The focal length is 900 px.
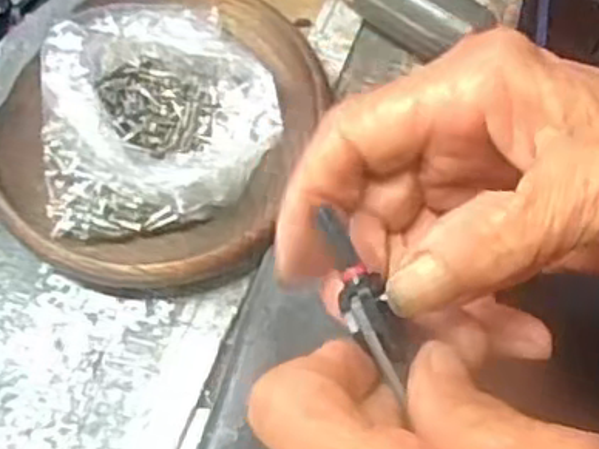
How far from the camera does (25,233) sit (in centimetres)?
28.5

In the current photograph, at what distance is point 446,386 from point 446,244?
33 mm

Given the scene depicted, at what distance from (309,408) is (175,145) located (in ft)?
0.504

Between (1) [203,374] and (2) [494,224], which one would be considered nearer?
(2) [494,224]

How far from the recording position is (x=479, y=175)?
238 mm

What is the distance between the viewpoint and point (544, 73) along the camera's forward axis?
0.217 meters

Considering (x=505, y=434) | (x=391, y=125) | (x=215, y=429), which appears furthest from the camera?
(x=215, y=429)

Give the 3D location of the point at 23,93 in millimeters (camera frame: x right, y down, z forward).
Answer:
(-93, -44, 315)

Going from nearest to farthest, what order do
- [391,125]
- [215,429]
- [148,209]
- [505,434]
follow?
[505,434], [391,125], [215,429], [148,209]

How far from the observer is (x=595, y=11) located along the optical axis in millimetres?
1078

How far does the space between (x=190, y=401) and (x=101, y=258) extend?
5.3 cm

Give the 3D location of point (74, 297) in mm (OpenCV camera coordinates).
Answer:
(-72, 24, 292)

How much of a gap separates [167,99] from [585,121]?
0.152 meters

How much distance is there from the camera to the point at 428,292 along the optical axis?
0.207 metres

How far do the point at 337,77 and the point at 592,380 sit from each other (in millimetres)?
169

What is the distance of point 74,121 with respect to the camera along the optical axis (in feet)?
0.917

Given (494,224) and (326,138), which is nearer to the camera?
(494,224)

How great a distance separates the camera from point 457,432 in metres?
0.194

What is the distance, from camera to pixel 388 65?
1.095ft

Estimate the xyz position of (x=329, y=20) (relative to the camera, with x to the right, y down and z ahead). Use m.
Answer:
(0.011, -0.075, 0.339)

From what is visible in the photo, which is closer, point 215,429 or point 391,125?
point 391,125

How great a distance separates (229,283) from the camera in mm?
292

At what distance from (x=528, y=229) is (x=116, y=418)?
144mm
